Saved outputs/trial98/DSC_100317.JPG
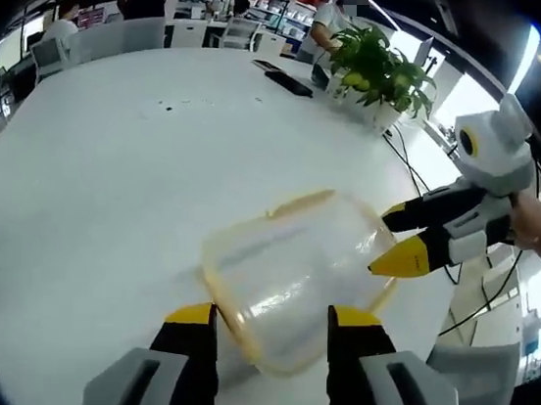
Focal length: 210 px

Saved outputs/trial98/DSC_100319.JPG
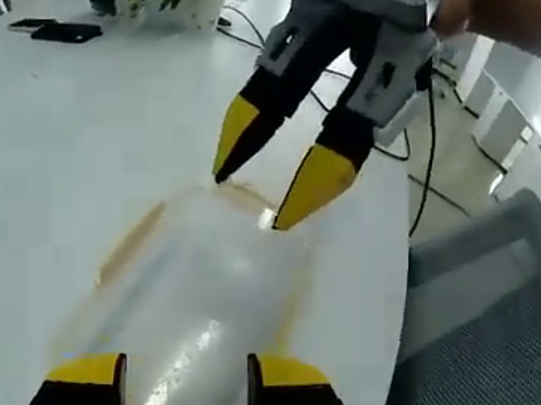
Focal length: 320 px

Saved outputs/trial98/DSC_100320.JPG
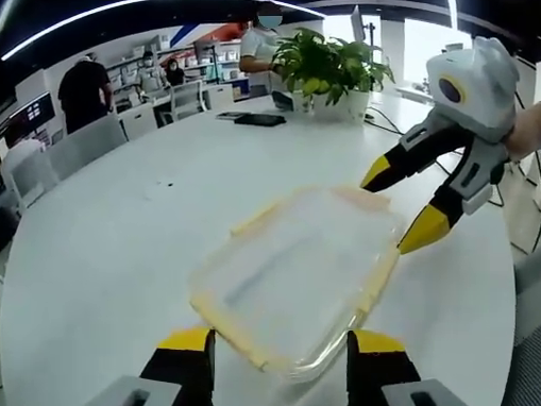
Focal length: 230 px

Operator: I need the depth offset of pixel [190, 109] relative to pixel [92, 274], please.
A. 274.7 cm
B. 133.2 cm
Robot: A.
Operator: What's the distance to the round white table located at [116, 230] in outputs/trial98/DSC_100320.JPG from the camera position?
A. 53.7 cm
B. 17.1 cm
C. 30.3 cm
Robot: C.
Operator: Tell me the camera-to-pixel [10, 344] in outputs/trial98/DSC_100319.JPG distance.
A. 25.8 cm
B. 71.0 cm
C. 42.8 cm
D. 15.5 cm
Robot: D.
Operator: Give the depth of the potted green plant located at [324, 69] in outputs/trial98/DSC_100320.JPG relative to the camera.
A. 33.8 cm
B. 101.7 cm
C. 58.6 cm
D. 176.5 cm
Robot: C.
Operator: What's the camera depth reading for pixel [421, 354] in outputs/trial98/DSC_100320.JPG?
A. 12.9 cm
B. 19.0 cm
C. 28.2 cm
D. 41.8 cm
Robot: A.
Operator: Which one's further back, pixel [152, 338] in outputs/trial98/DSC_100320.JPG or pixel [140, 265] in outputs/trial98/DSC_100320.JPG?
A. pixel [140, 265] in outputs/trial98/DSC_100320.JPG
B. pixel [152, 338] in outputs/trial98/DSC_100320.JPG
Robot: A.
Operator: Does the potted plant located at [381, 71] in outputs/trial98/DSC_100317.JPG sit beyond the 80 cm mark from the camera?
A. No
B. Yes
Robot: A.
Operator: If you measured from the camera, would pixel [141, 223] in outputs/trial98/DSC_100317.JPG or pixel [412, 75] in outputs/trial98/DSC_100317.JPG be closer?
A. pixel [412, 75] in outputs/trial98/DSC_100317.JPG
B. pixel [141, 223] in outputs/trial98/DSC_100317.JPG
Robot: B.
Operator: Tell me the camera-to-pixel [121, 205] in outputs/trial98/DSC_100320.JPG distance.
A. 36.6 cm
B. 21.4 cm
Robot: A.
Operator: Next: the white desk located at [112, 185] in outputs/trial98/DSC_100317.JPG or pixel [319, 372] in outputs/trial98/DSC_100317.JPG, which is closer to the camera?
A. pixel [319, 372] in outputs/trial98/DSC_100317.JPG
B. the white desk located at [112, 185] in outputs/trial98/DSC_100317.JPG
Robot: A.
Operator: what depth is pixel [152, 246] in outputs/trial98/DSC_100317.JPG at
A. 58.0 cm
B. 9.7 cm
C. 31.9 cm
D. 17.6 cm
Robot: D.
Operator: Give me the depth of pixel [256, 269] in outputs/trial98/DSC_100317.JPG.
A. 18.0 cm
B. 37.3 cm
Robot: A.
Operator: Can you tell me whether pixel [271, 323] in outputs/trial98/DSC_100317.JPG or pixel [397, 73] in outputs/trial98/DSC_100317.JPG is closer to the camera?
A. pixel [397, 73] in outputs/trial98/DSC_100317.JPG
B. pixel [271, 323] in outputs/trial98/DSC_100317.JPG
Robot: B.
